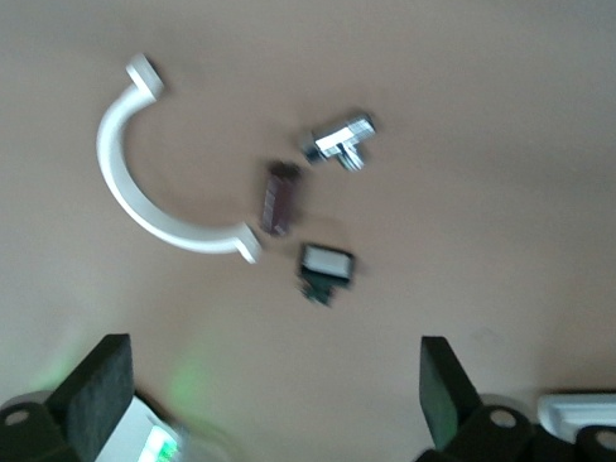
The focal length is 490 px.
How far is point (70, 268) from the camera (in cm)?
52.3
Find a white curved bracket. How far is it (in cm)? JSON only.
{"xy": [129, 191], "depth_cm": 44.5}
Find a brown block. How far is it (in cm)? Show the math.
Pixel: (280, 196)
Edge pixels: (275, 236), (286, 161)
Size in the image = √((286 − 275)² + (236 − 161)²) = 76 px
Actual size ≈ 6.8 cm
Depth = focal length × actual size ÷ size in the image = 490 × 6.8 ÷ 76 = 43.8 cm
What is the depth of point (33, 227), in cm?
49.9
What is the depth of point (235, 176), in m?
0.43
